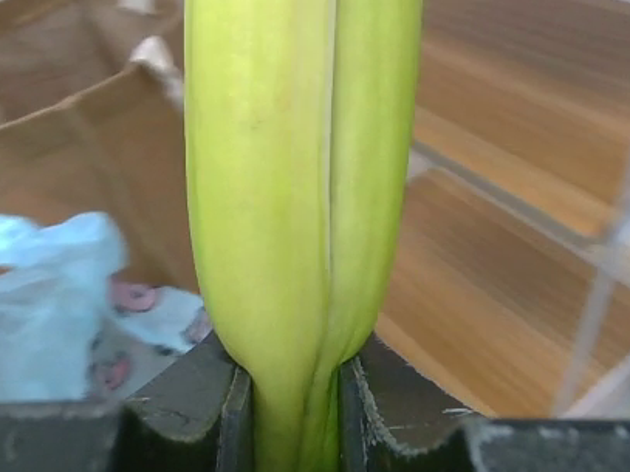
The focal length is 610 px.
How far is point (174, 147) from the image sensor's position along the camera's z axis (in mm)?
467

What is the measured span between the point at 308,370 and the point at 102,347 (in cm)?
32.9

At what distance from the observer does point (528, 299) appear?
1.701 feet

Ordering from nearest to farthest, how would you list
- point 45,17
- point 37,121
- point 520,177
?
point 520,177 < point 37,121 < point 45,17

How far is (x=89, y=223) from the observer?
0.312 meters

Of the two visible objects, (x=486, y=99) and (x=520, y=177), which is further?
(x=486, y=99)

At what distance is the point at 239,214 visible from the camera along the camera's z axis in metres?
0.086

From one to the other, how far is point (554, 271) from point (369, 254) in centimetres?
48.9

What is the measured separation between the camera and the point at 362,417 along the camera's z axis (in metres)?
0.077

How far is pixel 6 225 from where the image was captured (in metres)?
0.263

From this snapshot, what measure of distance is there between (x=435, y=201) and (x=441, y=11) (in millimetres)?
244

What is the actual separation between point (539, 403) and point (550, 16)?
271 mm

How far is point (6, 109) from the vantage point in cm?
59.1

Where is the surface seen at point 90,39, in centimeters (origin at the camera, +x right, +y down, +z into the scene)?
(-22.1, -19.4, 59.1)

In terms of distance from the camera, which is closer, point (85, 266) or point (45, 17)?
point (85, 266)

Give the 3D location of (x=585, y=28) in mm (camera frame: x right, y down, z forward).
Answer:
(161, -123, 361)

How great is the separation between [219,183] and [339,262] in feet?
0.069

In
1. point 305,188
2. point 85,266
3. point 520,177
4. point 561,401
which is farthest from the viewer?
point 561,401

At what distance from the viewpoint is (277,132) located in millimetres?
82

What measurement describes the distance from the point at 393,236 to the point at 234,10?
0.041m

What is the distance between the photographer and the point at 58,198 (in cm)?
41.5

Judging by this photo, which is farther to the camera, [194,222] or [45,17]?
[45,17]

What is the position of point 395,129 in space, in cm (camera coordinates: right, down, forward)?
(1.2, -1.5, 8.8)
